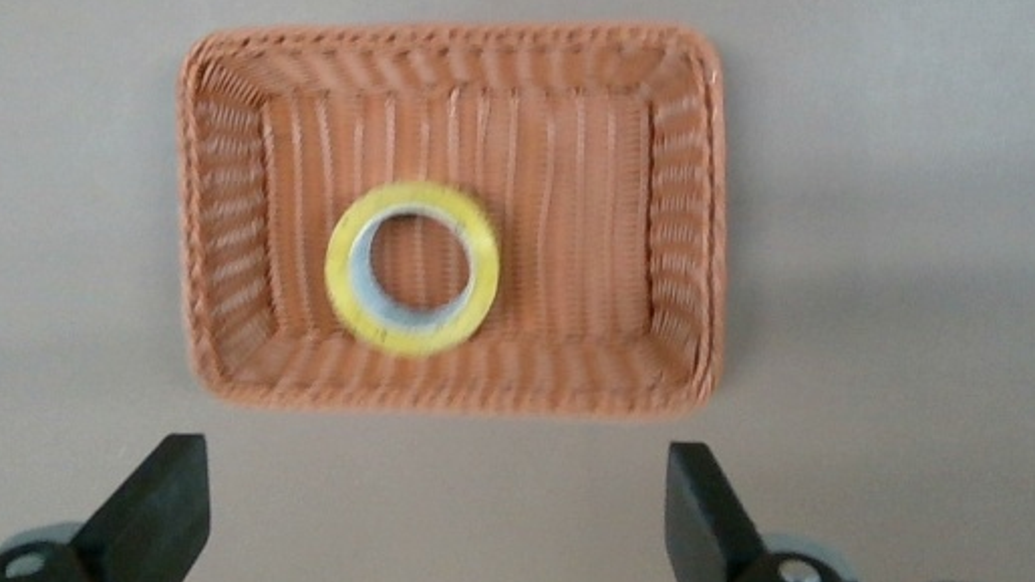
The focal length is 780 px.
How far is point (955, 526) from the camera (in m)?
0.540
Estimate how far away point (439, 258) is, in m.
0.554
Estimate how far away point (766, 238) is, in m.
0.539
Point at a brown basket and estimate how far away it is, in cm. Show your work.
Position in the image: (582, 131)
Endpoints: (184, 219), (723, 219)
Span in the image = 723 - 184 = 539 px
True span: about 34.2 cm
Distance = focal length * true span / span in the image = 780 * 34.2 / 539 = 49.5 cm
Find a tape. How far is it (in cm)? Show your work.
Position in the image: (403, 331)
Endpoints: (325, 268), (498, 268)
Span in the image = 498 - 325 = 173 px
True span: about 11.2 cm
Distance = focal length * true span / span in the image = 780 * 11.2 / 173 = 50.5 cm
